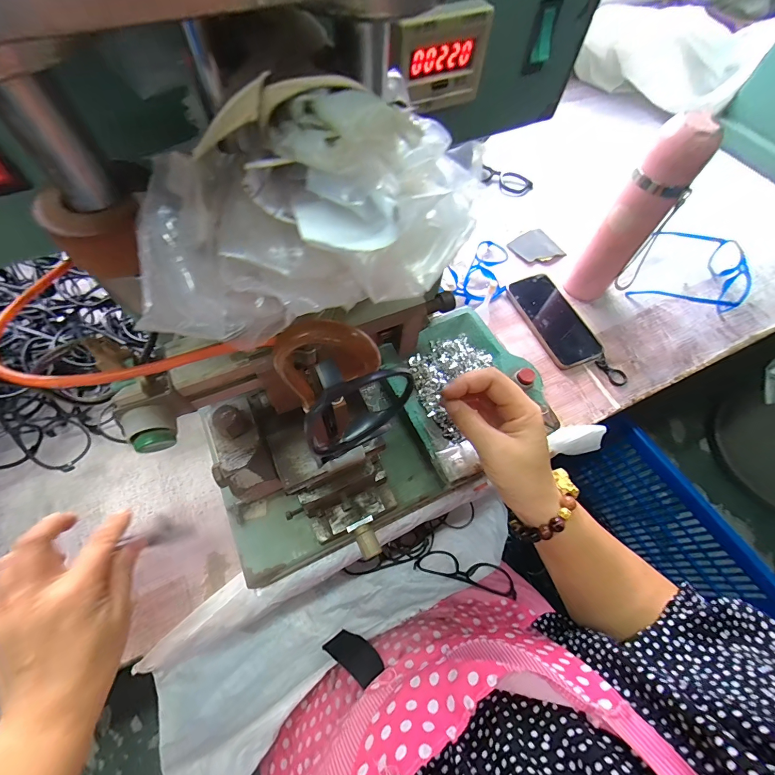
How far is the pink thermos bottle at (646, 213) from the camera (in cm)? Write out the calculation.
Edges: (709, 113), (573, 299)
Actual span across the view ≈ 30.2 cm
Span in pixels = sqrt((709 - 573)^2 + (299 - 113)^2) = 230 px
Focal length ≈ 360 px
Distance from the camera = focal length * actual span / span in pixels = 360 * 30.2 / 230 = 47.3 cm
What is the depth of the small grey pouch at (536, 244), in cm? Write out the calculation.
Edges: (507, 246), (565, 255)
Actual span across the view ≈ 10.1 cm
Span in pixels = sqrt((565 - 507)^2 + (255 - 246)^2) = 59 px
Distance from the camera = focal length * actual span / span in pixels = 360 * 10.1 / 59 = 61.6 cm
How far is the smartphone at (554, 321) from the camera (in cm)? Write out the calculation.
Edges: (522, 279), (584, 364)
Actual span across the view ≈ 15.9 cm
Span in pixels = sqrt((584 - 522)^2 + (364 - 279)^2) = 105 px
Distance from the camera = focal length * actual span / span in pixels = 360 * 15.9 / 105 = 54.5 cm
